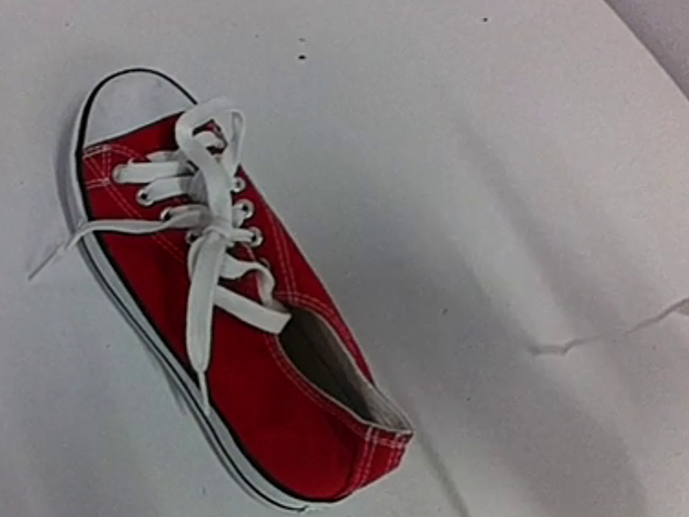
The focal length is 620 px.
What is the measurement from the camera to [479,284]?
37.9 centimetres

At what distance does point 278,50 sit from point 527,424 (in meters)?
0.30

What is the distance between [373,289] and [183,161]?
0.419ft

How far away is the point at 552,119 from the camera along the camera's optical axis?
504 mm

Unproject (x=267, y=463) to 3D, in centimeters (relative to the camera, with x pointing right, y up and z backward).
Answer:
(-3.1, -8.3, -24.3)

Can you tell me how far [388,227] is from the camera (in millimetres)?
376

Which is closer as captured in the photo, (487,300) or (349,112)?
(487,300)

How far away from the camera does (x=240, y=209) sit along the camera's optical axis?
0.28 m

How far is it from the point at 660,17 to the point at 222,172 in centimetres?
66.5

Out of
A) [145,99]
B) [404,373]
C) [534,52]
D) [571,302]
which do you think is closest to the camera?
[145,99]

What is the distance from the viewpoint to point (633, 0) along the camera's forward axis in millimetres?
706

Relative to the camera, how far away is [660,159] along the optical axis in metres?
0.55

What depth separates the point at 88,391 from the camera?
10.37 inches

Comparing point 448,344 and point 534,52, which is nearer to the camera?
point 448,344

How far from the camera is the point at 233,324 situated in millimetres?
259

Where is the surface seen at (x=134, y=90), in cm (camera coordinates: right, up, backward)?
(-10.8, 9.0, -30.6)

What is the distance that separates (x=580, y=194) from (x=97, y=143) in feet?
1.15

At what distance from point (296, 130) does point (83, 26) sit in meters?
0.17

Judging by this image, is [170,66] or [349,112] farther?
[349,112]

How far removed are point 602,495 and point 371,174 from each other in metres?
0.24

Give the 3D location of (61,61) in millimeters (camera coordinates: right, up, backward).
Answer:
(-179, 131, -360)

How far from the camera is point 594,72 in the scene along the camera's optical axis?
581mm

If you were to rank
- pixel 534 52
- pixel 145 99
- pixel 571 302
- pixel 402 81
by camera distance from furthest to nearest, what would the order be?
pixel 534 52
pixel 402 81
pixel 571 302
pixel 145 99
